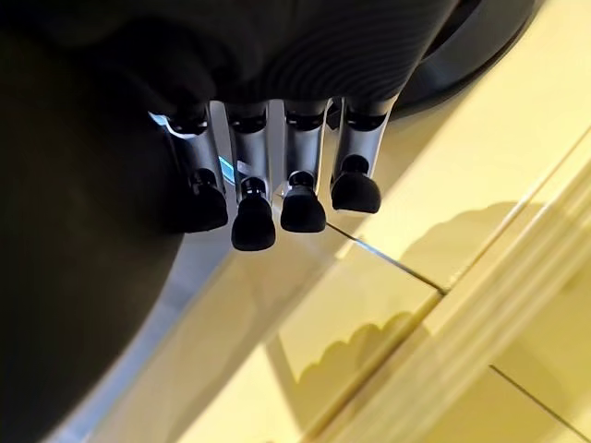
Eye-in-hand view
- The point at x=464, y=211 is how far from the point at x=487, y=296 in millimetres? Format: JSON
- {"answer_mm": 50}
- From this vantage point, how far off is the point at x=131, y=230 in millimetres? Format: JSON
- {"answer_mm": 68}
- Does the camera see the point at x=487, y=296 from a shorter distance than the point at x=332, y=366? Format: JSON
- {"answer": true}
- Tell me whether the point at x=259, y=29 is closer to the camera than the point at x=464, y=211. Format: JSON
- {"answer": true}
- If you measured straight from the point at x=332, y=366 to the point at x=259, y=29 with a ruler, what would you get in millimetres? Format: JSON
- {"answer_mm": 167}
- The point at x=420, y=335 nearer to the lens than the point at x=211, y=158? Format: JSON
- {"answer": false}
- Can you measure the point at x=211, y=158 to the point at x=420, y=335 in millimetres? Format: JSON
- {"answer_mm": 125}
